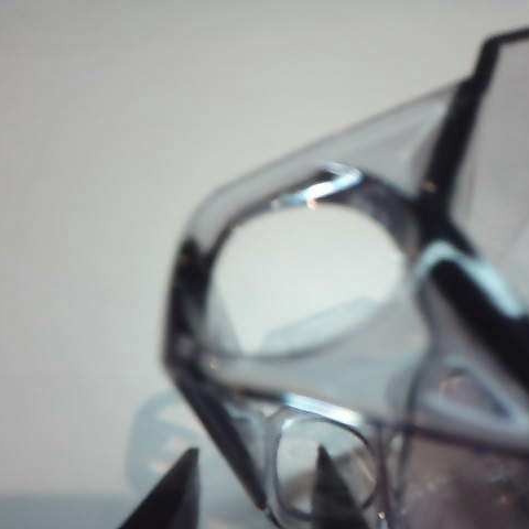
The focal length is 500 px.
1. Tell me whether the jaws would still fall short of the handle at (193, 332) once pushed 10 centimetres along their axis. Return a boolean.
False
2. Quick one: lateral offset from the jaws to the handle at (193, 332)?
2.6 centimetres left.
